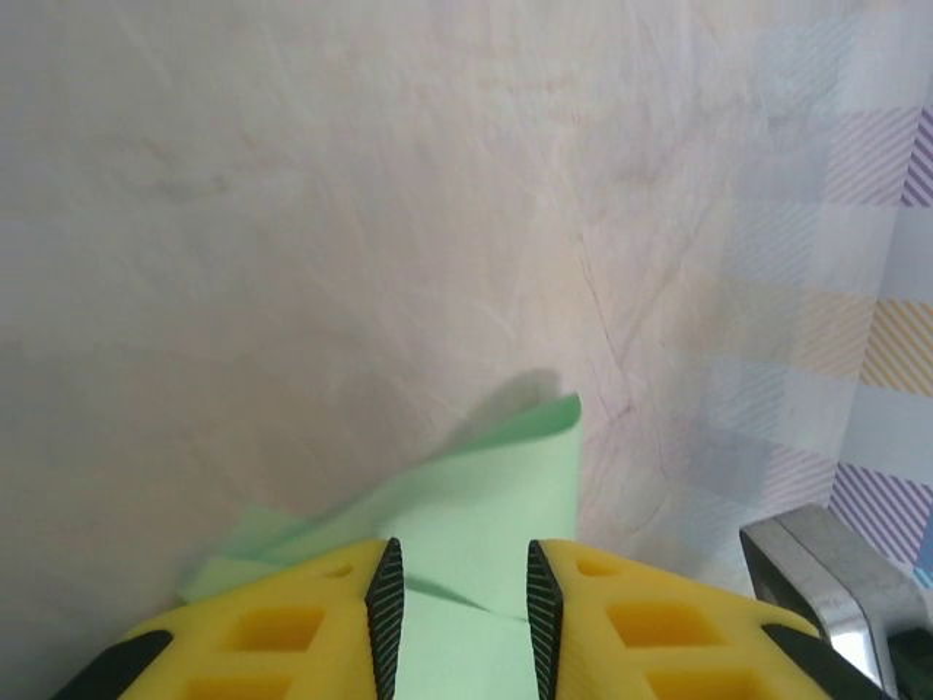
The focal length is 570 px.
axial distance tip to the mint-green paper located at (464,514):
1.8 centimetres
